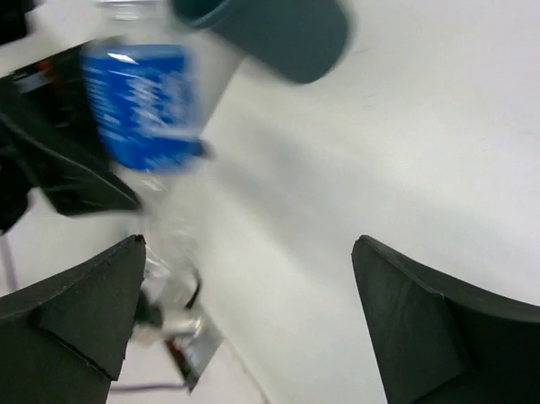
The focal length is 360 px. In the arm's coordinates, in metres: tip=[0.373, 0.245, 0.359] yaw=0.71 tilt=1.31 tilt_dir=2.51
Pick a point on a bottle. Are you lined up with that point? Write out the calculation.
Bottle: pixel (138, 73)
Spot straight below the gripper: (458, 293)
Offset right in the image ≈ -0.055 m
Offset up in the image ≈ 0.099 m
Image right, in the arm's axes = (cos(yaw), sin(yaw)) = (cos(0.71), sin(0.71)) = (0.758, 0.652)
Image up, in the arm's axes = (-sin(yaw), cos(yaw)) = (-0.652, 0.758)
Move = offset right × image right + offset up × image up = -0.055 × (0.758, 0.652) + 0.099 × (-0.652, 0.758) = (-0.106, 0.039) m
Target = tip + move = (0.373, 0.245) + (-0.106, 0.039) = (0.267, 0.284) m
Length of the move = √((-0.106)² + 0.039²) = 0.113 m
Lined up (within 0.02 m)? 0.113 ≥ 0.02, so no
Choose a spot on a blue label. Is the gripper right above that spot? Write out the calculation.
Blue label: pixel (143, 95)
Spot straight below the gripper: (458, 293)
Offset right in the image ≈ -0.060 m
Offset up in the image ≈ 0.090 m
Image right, in the arm's axes = (cos(yaw), sin(yaw)) = (cos(0.71), sin(0.71)) = (0.758, 0.652)
Image up, in the arm's axes = (-sin(yaw), cos(yaw)) = (-0.652, 0.758)
Move = offset right × image right + offset up × image up = -0.060 × (0.758, 0.652) + 0.090 × (-0.652, 0.758) = (-0.104, 0.029) m
Target = tip + move = (0.373, 0.245) + (-0.104, 0.029) = (0.269, 0.274) m
Length of the move = √((-0.104)² + 0.029²) = 0.108 m
Lined up (within 0.02 m)? 0.108 ≥ 0.02, so no
